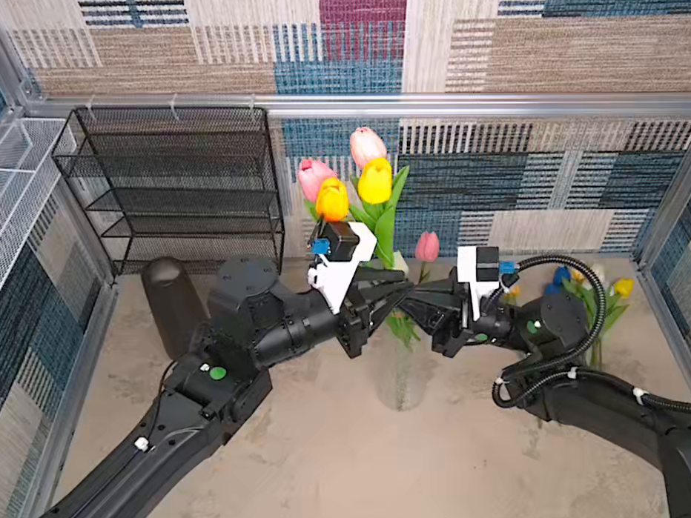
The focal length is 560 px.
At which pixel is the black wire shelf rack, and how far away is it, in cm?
(195, 187), 113.0 cm
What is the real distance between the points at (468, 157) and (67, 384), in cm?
89.6
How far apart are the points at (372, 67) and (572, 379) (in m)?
0.61
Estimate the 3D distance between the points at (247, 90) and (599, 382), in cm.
73.5
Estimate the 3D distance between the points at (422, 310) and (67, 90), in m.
0.72
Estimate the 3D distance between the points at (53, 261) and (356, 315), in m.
0.76
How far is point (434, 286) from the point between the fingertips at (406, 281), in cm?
5.3
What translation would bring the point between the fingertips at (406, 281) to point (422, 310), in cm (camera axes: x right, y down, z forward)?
2.7, 3.3, 7.3
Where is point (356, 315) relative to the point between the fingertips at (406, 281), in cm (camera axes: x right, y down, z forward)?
-5.8, 4.0, -6.7
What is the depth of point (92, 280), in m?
1.22
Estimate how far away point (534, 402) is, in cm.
69.5
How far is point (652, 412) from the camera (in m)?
0.55
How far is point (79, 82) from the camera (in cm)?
94.2
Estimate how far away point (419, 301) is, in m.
0.69
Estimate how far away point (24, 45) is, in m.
0.89
